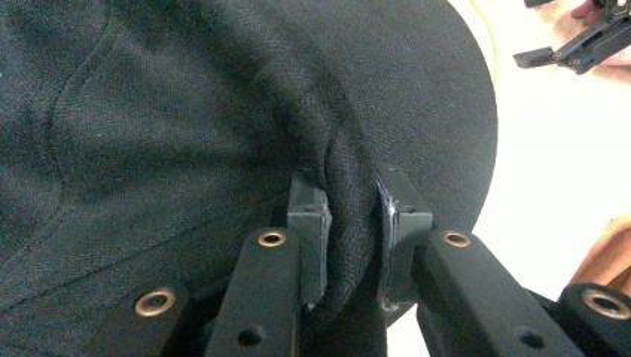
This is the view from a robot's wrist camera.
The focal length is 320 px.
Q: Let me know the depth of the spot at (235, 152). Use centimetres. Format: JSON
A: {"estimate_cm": 14.6}
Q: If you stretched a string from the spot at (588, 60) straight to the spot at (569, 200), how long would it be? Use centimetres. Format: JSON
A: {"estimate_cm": 15.1}
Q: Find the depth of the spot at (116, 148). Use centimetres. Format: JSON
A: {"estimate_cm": 14.2}
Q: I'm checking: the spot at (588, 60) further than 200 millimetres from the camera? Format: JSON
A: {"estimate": true}
